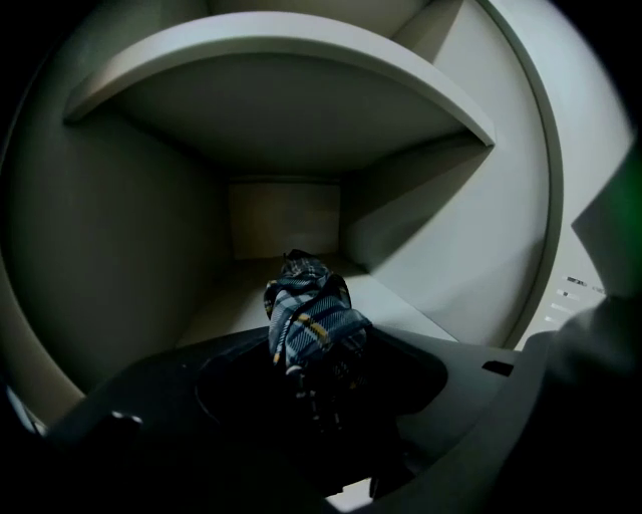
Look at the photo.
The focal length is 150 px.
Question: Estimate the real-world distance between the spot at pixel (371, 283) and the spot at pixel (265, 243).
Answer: Around 275 mm, point to point.

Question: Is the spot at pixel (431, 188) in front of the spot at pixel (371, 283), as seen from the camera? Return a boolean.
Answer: true

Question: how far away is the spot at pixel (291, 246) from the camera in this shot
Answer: 394 mm, roughly.

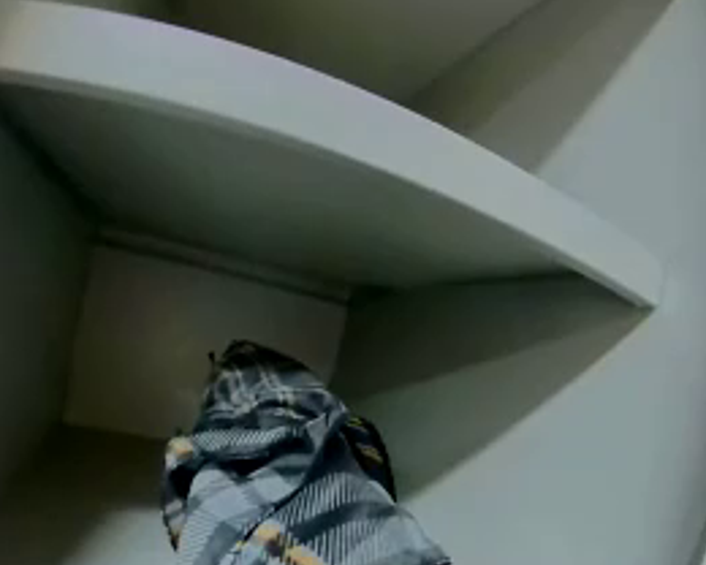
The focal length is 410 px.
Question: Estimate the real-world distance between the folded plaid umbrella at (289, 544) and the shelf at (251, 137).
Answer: Around 104 mm, point to point.

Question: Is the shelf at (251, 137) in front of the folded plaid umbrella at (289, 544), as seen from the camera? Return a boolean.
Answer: false

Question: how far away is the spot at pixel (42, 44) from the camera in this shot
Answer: 82 mm, roughly.

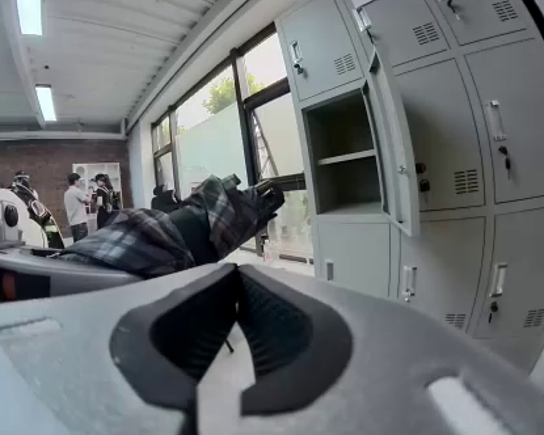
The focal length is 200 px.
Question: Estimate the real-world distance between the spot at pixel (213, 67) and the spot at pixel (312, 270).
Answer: Around 2545 mm, point to point.

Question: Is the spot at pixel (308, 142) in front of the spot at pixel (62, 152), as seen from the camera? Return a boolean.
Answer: true

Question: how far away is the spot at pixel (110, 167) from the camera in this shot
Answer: 3603 mm, roughly.

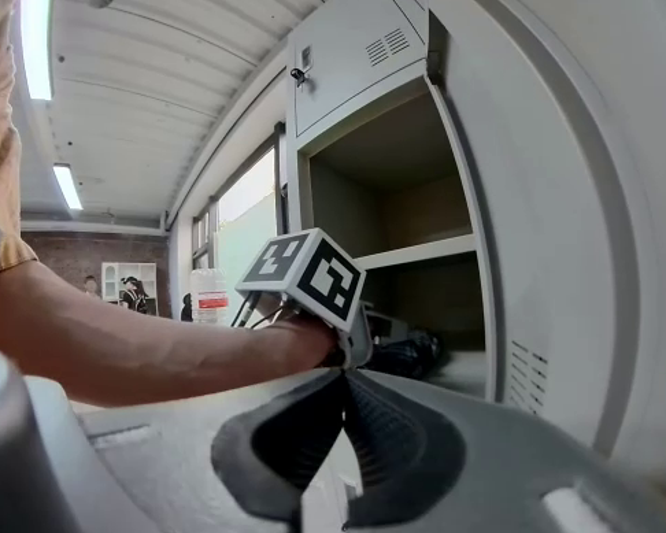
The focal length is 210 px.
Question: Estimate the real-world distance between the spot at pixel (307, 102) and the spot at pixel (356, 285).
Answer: Around 387 mm, point to point.

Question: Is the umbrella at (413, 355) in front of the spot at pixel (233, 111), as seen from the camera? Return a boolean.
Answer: true

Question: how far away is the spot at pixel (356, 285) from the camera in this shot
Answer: 176 mm, roughly.

